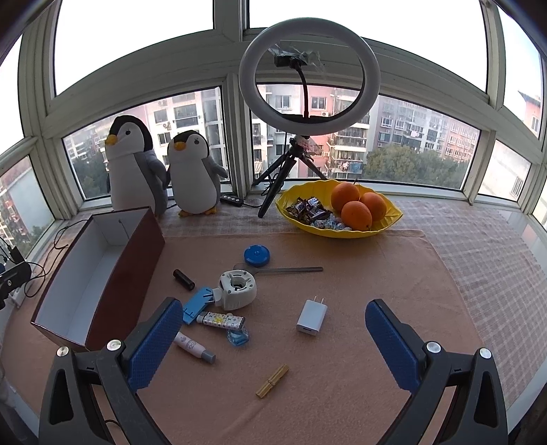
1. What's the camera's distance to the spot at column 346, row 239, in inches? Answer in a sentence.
Seen from the camera, the spot at column 346, row 239 lies at a depth of 18.2 inches.
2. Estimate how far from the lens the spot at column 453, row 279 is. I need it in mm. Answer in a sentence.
The estimated depth of the spot at column 453, row 279 from the camera is 348 millimeters.
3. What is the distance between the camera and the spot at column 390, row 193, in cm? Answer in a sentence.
The camera is separated from the spot at column 390, row 193 by 62.4 centimeters.
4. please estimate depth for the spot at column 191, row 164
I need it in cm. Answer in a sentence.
From the viewpoint of this photo, the spot at column 191, row 164 is 46.9 centimeters away.
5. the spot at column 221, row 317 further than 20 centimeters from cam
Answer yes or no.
Yes
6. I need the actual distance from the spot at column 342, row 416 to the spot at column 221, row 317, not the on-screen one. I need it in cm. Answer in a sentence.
The real-world distance between the spot at column 342, row 416 and the spot at column 221, row 317 is approximately 23.1 centimeters.
